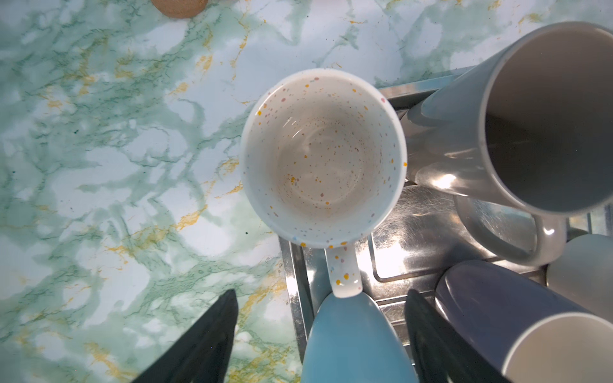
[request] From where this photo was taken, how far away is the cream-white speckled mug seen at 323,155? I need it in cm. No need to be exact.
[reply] 21cm
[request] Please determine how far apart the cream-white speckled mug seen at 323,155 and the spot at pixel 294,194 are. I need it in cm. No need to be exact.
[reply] 4cm
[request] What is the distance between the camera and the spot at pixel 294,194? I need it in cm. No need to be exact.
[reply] 20cm
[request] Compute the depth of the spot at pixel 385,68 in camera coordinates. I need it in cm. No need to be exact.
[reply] 21cm
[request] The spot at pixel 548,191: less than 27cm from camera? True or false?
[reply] True
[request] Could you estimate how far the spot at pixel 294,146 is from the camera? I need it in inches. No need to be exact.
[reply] 8in
